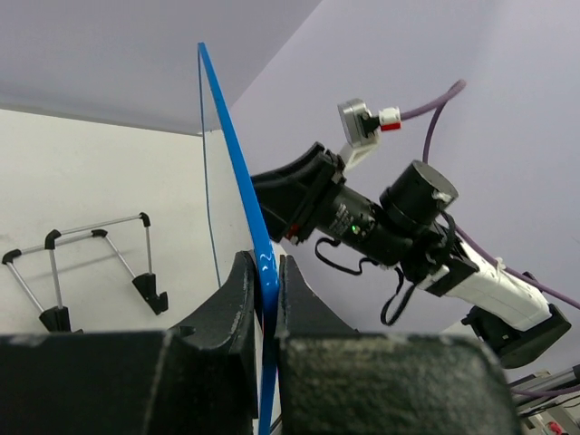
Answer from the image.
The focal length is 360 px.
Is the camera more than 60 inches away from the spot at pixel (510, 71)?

no

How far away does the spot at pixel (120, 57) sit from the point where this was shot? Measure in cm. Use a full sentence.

The range from the camera to the spot at pixel (120, 57) is 71.1 centimeters.

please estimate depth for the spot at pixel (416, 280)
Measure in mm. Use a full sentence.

Seen from the camera, the spot at pixel (416, 280) lies at a depth of 394 millimeters.

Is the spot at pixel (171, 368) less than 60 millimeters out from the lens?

yes

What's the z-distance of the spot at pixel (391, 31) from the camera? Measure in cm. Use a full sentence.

Looking through the camera, the spot at pixel (391, 31) is about 85.9 centimeters away.

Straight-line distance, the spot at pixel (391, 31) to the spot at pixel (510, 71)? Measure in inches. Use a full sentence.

Measured in 3D, the distance from the spot at pixel (391, 31) to the spot at pixel (510, 71) is 11.2 inches.

